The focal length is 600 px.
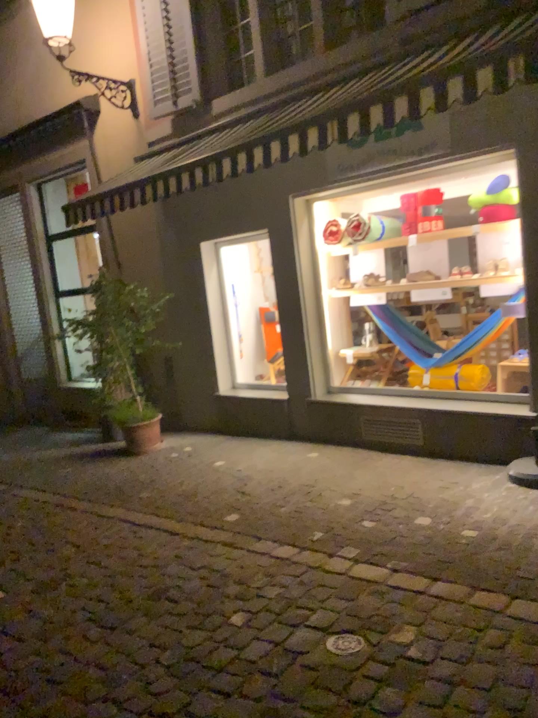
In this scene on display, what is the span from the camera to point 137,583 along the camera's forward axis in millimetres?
3531

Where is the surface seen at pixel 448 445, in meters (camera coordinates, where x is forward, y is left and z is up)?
(4.97, -1.49, -0.78)

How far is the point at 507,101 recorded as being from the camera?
425 centimetres

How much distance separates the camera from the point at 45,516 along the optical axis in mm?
4941

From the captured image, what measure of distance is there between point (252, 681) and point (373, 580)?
3.13 ft

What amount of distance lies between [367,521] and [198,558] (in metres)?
1.11

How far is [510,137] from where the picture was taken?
4.35 meters

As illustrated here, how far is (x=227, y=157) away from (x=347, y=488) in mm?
2685

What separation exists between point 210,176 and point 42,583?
317 centimetres

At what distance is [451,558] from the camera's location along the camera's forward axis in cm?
331

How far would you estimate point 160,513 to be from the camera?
15.2 ft

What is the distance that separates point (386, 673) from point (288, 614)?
2.12 ft

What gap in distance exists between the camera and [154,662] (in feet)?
8.93

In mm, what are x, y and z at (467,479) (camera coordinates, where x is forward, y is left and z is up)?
(4363, -1454, -932)

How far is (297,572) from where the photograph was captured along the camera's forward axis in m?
3.41

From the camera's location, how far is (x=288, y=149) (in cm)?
415

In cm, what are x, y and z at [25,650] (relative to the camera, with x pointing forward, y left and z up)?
(295, 119, -147)
